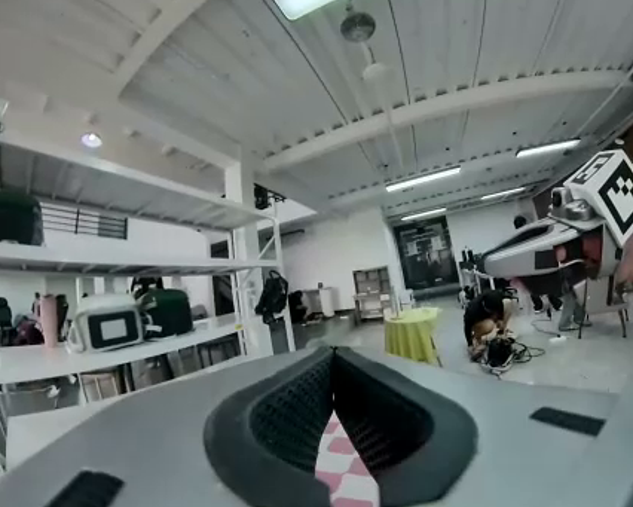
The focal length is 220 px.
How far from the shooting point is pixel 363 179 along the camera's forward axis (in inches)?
156.70

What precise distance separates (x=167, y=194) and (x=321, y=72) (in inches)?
62.14

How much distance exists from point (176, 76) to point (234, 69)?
48.8 cm

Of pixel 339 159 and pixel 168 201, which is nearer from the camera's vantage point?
pixel 168 201

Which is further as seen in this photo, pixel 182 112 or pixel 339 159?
pixel 339 159

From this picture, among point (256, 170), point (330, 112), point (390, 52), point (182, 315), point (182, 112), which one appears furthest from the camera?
point (256, 170)

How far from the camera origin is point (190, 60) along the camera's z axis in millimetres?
1244

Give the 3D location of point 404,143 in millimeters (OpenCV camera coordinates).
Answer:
(1267, -1584, 2855)

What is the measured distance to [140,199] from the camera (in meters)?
1.221

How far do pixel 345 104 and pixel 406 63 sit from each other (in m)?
0.744

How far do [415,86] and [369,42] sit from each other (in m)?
0.792

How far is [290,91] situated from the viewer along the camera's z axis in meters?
1.781

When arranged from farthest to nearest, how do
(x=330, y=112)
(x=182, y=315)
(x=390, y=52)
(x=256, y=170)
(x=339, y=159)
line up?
(x=339, y=159) → (x=256, y=170) → (x=330, y=112) → (x=390, y=52) → (x=182, y=315)

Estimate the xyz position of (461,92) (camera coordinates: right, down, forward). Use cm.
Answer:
(156.2, -173.6, 179.8)

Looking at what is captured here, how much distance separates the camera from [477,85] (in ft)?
5.589

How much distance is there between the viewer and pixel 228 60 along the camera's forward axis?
1330 mm

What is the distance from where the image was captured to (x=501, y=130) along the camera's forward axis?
250.7cm

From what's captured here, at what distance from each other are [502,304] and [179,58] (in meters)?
4.049

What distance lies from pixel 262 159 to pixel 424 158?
2642mm

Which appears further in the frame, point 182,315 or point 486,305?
point 486,305

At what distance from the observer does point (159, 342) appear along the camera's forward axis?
0.967 m

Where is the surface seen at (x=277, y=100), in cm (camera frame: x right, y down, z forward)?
(-39.9, -146.5, 186.9)

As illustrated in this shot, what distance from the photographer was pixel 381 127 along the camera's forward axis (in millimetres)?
2195
